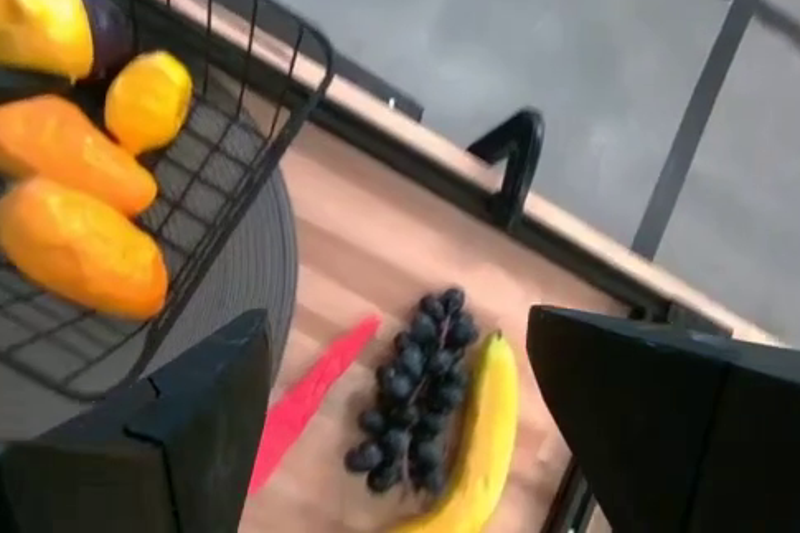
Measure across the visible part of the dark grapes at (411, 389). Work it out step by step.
Actual size: about 14.2 cm
Edges: (389, 490), (434, 292)
Apparent size = sqrt((434 - 389)^2 + (490 - 292)^2) = 203 px
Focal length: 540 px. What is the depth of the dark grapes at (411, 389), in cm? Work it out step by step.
Depth = focal length * actual size / apparent size = 540 * 14.2 / 203 = 37.8 cm
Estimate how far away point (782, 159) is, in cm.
157.6
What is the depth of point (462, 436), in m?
0.379
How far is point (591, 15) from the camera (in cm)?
151.5
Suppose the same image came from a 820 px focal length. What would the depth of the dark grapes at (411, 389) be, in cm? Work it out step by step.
Depth = focal length * actual size / apparent size = 820 * 14.2 / 203 = 57.4 cm
